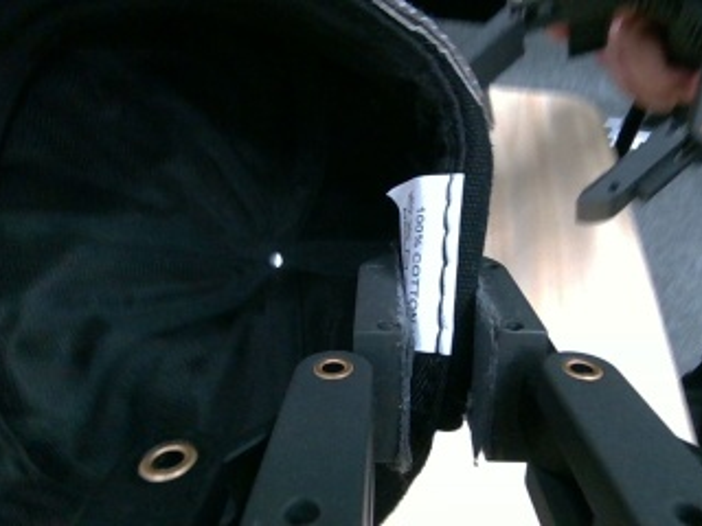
[request] Give an estimate of the distance between the white cloth label at <428, 257> and the surface at <503, 172>.
[reply] 19.8cm
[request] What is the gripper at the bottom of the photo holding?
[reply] The edge of a black fabric cap
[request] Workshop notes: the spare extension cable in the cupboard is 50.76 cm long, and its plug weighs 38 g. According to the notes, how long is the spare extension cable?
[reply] The spare extension cable is 50.76 cm long.
[request] Determine whether the surface at <689, 329> is located at a distance greater than 40cm from the camera. (yes/no)
[reply] yes
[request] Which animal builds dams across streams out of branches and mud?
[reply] The beaver builds dams out of branches and mud.
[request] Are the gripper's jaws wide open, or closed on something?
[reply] Closed on something
[request] How far is the white cloth label at <428, 257> from where the picture was taken?
[reply] 8.7cm
[request] Estimate how far from the lens the surface at <599, 196> is.
[reply] 15.4cm
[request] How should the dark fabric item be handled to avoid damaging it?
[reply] Grip its edge gently without crushing it
